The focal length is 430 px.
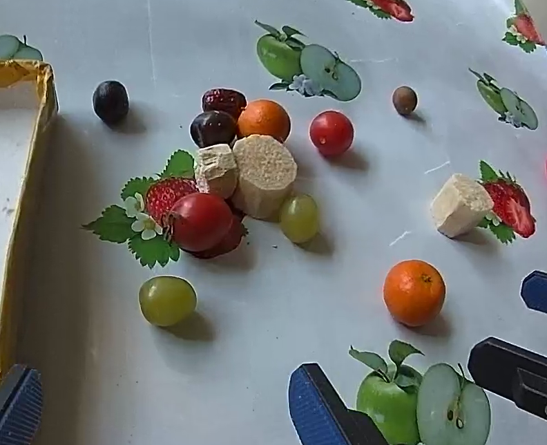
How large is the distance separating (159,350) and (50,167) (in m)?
0.126

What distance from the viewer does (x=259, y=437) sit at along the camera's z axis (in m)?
0.176

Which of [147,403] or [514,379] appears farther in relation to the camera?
[147,403]

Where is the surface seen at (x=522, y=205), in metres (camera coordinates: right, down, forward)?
(0.219, -0.019, 0.325)

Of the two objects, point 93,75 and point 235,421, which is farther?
point 93,75

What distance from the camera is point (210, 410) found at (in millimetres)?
177

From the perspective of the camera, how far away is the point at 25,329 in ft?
0.560

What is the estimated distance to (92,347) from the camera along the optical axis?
6.99 inches

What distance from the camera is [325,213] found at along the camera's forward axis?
0.855 feet

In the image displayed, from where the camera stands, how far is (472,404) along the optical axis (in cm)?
21.2

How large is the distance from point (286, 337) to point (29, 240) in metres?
0.135

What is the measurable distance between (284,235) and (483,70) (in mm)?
369

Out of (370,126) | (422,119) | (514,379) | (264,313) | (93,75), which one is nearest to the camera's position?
(514,379)

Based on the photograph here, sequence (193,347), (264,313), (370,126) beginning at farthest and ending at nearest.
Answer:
(370,126), (264,313), (193,347)

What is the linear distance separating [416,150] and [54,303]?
0.274 metres

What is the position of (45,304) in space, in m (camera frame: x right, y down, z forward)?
(-0.108, 0.039, 0.181)

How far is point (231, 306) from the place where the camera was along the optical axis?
0.210m

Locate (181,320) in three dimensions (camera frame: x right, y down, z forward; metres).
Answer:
(-0.044, 0.047, 0.198)

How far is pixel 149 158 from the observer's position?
0.809 feet

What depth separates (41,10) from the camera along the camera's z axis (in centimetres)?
27.1

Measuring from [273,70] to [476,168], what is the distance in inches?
7.28

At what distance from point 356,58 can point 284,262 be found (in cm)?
22.4

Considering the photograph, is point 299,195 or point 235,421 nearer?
point 235,421
